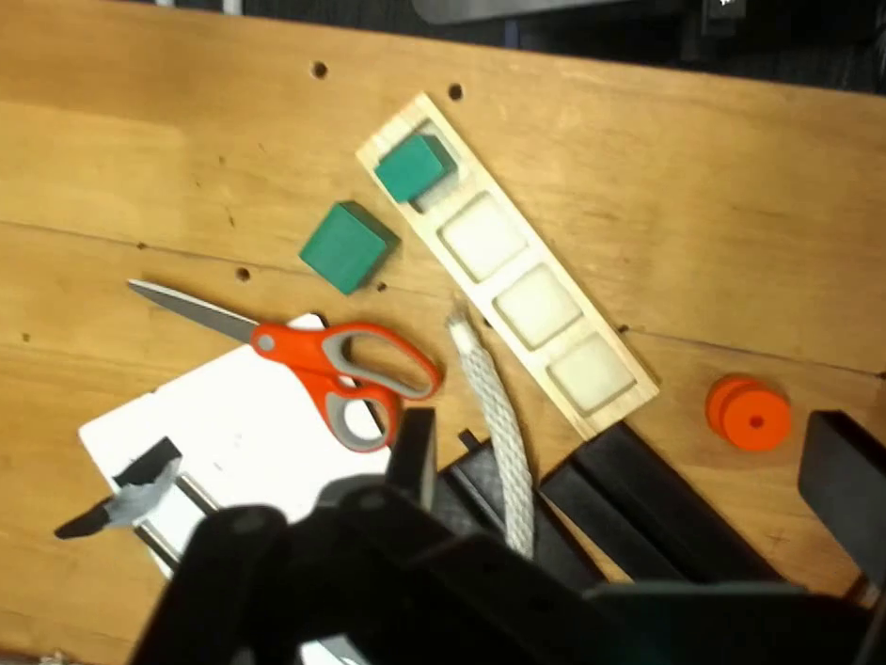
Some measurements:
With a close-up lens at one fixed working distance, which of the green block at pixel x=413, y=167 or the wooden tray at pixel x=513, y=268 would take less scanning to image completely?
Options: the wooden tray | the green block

the green block

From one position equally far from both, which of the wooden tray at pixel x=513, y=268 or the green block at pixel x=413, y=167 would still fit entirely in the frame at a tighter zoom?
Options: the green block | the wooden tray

the green block

